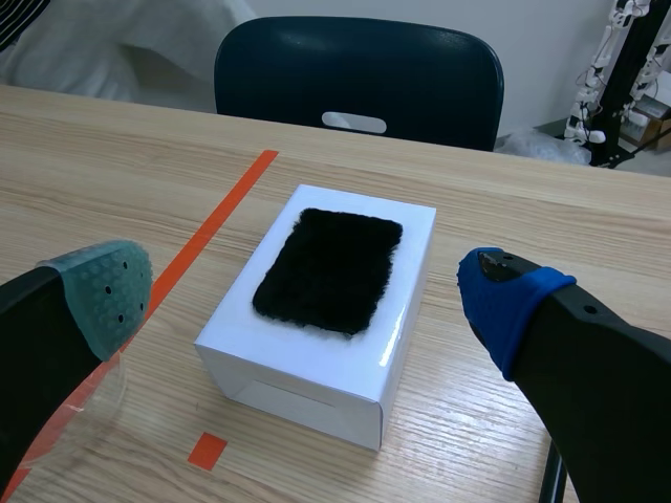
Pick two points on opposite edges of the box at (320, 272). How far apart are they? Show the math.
Physical span: about 16.3 cm
Opposite edges: (282, 416), (343, 192)
Span in the image = sqrt((343 - 282)^2 + (416 - 192)^2) = 232 px
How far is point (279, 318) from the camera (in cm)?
23.8
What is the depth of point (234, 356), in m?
0.227
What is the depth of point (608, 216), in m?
0.396
